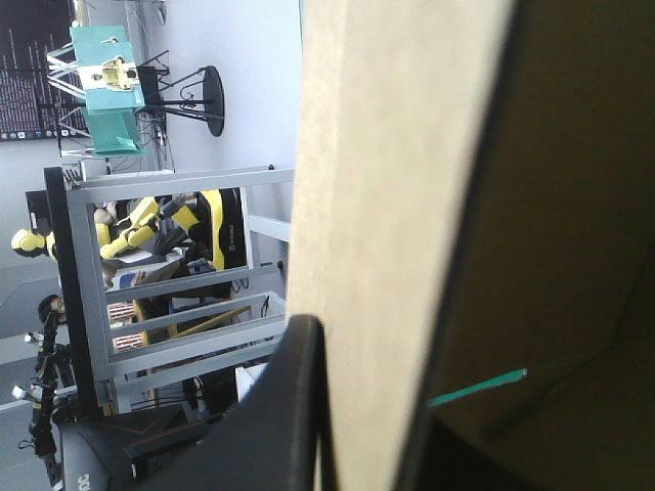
What distance separates the surface at (258, 461) from the camera?
Options: 283 mm | 173 mm | 105 mm | 64 mm
64 mm

Is the surface at (167, 456) farther from the camera than the surface at (285, 469), or is it the other way around?
Options: the surface at (285, 469) | the surface at (167, 456)
the surface at (167, 456)

In this image, which is closer: the surface at (237, 240) or the surface at (300, 342)?
Options: the surface at (237, 240) | the surface at (300, 342)
the surface at (300, 342)

